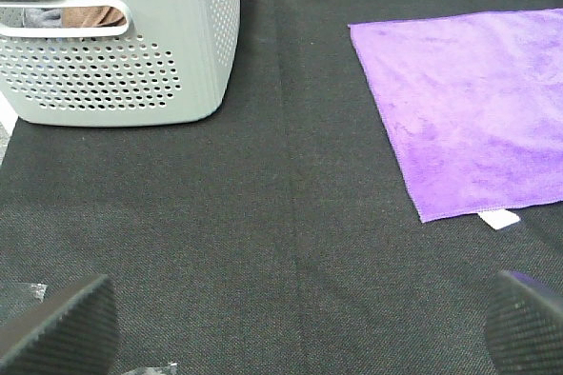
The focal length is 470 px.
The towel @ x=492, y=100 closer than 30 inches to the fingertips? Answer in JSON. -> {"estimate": true}
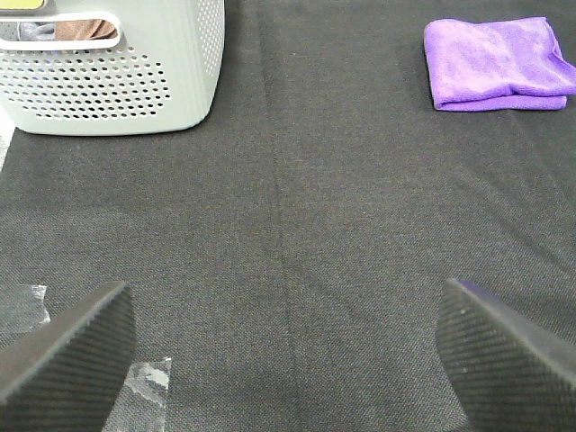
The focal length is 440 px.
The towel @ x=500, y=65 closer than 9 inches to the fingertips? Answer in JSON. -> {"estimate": false}
